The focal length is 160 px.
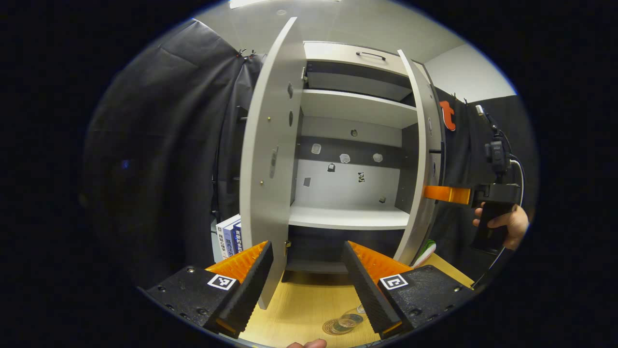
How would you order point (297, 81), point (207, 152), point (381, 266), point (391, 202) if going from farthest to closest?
point (391, 202) > point (207, 152) > point (297, 81) > point (381, 266)

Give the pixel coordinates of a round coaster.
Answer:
(333,328)

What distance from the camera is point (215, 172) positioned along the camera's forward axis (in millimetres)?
657

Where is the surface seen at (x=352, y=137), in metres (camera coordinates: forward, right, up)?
(0.657, 0.201, 0.198)

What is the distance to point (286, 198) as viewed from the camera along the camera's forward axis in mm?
353

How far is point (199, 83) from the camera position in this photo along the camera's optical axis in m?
0.422

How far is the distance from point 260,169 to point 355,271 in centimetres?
16.0

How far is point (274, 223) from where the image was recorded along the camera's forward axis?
271 millimetres

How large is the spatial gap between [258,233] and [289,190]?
21.7 centimetres

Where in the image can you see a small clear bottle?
[352, 318]

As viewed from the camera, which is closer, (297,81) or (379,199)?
(297,81)

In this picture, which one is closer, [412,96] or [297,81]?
[297,81]

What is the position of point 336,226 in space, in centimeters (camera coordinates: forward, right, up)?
(41.4, 8.2, -16.1)

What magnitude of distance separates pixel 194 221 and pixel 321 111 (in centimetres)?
80.3

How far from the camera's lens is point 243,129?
0.695 m

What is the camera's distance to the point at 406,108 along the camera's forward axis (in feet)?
1.326

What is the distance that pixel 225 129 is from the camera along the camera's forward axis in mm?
659

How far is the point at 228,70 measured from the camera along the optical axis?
555 mm

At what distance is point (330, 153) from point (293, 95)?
0.398m
